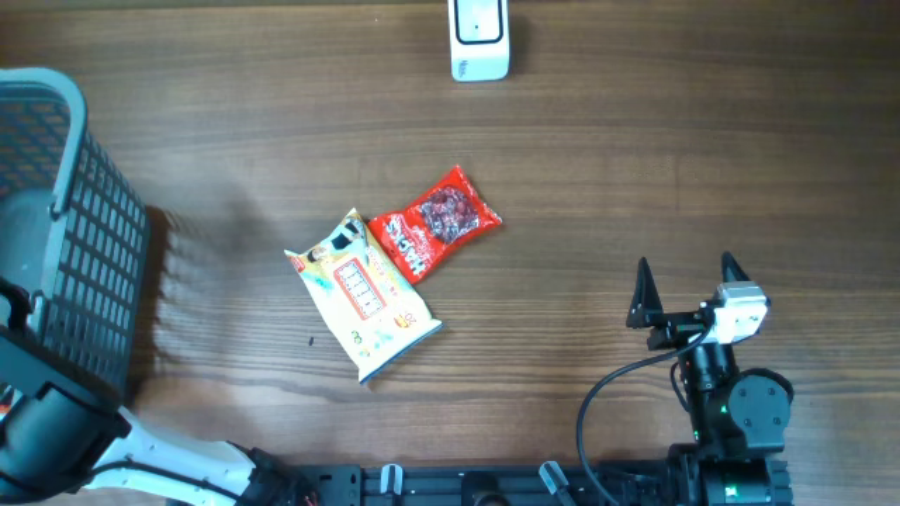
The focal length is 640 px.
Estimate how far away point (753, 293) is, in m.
0.697
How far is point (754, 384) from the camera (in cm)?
59.3
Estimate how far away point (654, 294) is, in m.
0.696
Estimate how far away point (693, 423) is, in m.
0.674
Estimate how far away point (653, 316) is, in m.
0.680
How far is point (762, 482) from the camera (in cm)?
62.9
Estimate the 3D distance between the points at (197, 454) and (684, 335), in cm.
50.2
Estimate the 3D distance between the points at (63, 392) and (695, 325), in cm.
58.2
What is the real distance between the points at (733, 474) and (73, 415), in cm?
59.1
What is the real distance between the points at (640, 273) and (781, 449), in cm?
23.5
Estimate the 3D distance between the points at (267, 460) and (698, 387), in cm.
47.0
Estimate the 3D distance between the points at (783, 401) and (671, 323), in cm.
13.0
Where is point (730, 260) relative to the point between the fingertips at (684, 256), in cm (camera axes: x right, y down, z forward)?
4.8, 0.5, -1.2
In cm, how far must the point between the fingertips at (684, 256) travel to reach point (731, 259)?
5.2
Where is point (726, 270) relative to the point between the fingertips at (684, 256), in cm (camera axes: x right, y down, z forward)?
4.9, 1.6, 0.0
